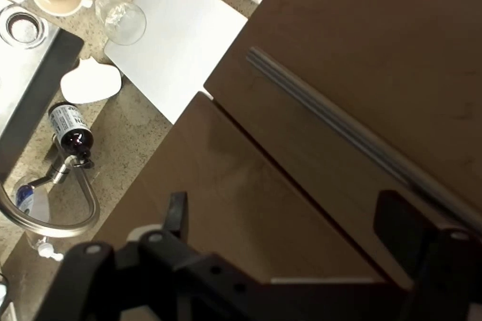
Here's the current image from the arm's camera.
[request] A speaker who always confuses left and right asks for 'the left one' of the long metal bar handle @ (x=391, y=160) and the dark bottle @ (x=74, y=136) in this picture. Which do they actually want, the long metal bar handle or the dark bottle @ (x=74, y=136)? Return JSON.
[reply] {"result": "the long metal bar handle"}
[request] For someone behind the camera facing the same way, is the dark bottle @ (x=74, y=136) on their right-hand side? Return JSON.
[reply] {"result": "no"}
[request] Which wording, farther from or closer to, turns 'the dark bottle @ (x=74, y=136) is ___ the lens than the long metal bar handle' into a correct statement? Return JSON.
[reply] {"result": "farther from"}
[request] When painting this scene from back to front, would the dark bottle @ (x=74, y=136) be painted after the long metal bar handle? Return JSON.
[reply] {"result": "no"}
